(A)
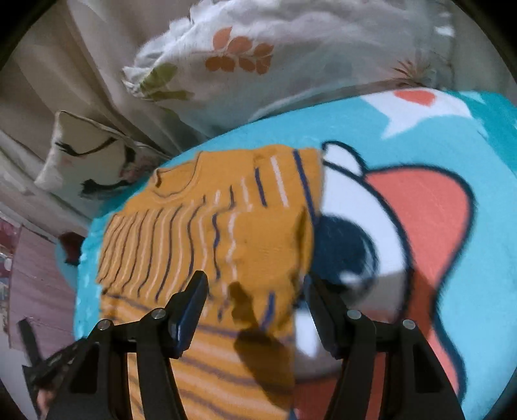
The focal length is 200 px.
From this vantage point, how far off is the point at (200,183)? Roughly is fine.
The depth is 25 centimetres.

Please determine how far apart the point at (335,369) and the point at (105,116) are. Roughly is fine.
Close to 52 centimetres.

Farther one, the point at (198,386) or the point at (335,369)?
The point at (198,386) is deeper.

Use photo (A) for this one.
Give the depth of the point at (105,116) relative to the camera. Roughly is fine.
Roughly 28 centimetres.

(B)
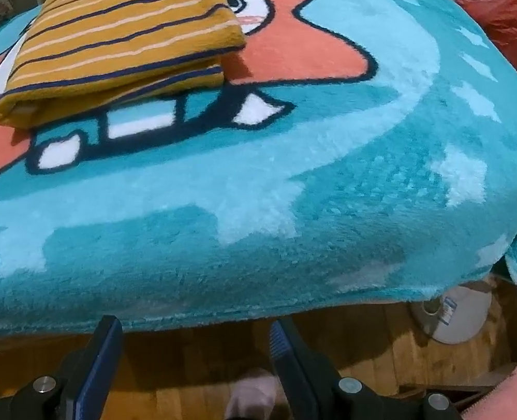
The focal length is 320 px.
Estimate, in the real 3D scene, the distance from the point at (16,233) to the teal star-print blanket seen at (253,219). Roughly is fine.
About 17 centimetres, straight-line.

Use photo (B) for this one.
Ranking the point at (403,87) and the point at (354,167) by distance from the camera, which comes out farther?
That would be the point at (403,87).

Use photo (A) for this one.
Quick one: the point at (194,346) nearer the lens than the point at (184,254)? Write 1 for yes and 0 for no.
1

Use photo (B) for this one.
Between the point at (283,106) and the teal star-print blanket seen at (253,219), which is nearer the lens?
Going with the teal star-print blanket seen at (253,219).

